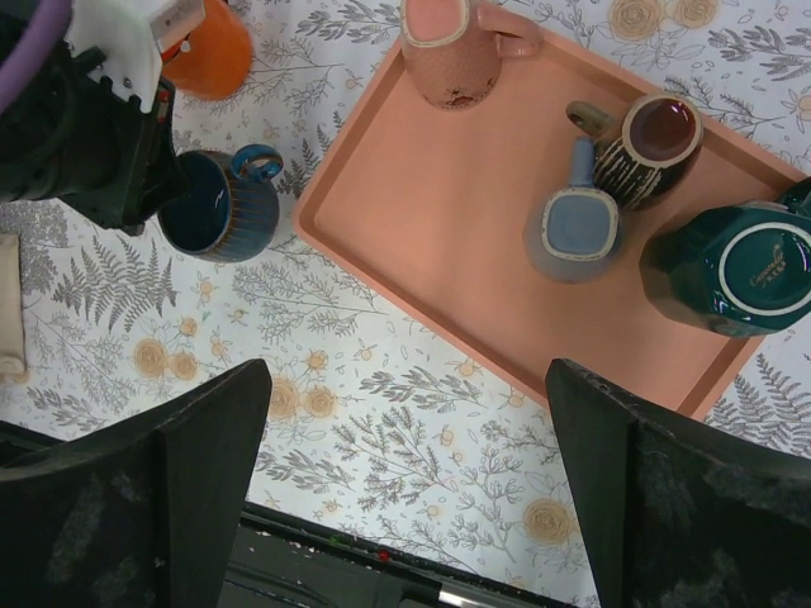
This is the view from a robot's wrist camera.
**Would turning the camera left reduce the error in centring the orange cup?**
yes

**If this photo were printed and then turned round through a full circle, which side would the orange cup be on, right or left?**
left

